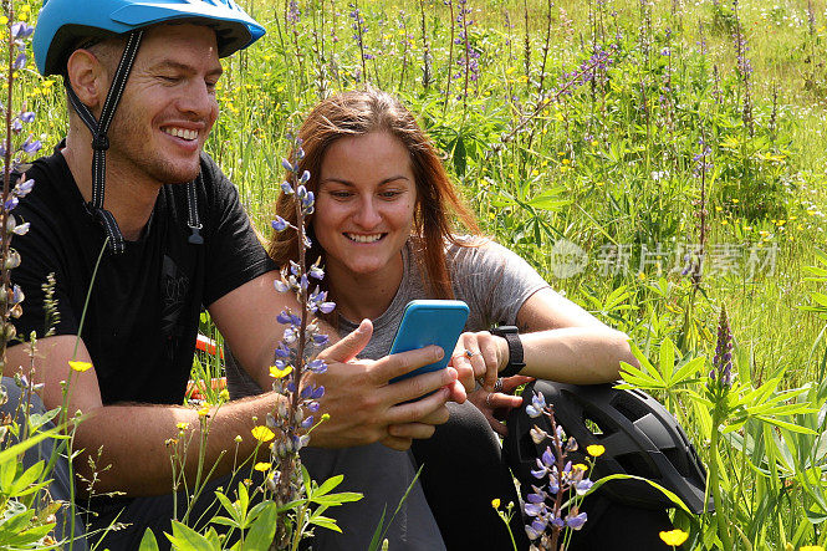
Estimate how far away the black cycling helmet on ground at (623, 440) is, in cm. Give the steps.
Endpoints: (503, 443), (705, 469)
True size ≈ 21.0 cm
Size in the image = √((705 − 503)² + (469 − 443)²) = 204 px
Focal length ≈ 3060 px
Distance = focal length × true size / size in the image = 3060 × 21.0 / 204 = 315.0 cm
